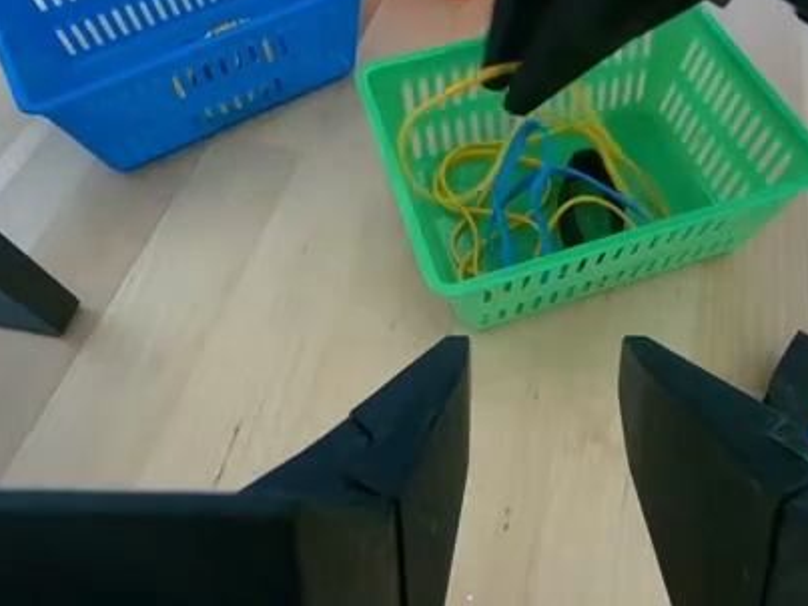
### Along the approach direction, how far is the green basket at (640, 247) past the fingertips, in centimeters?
11.7 cm.

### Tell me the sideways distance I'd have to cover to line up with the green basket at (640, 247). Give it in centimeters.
Right: 4.4 cm.

